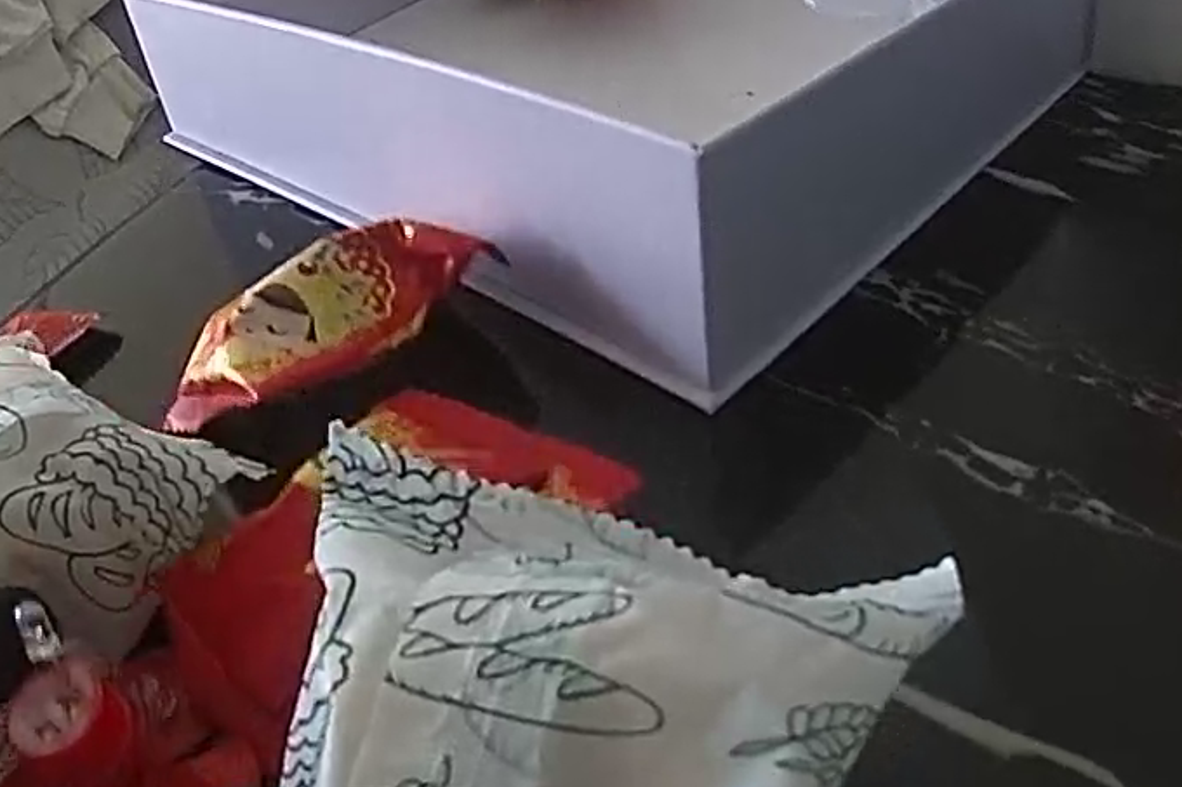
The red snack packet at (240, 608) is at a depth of 6.7 inches.
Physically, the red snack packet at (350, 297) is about 2.8 inches in length.
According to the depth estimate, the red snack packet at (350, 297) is 8.3 inches from the camera.
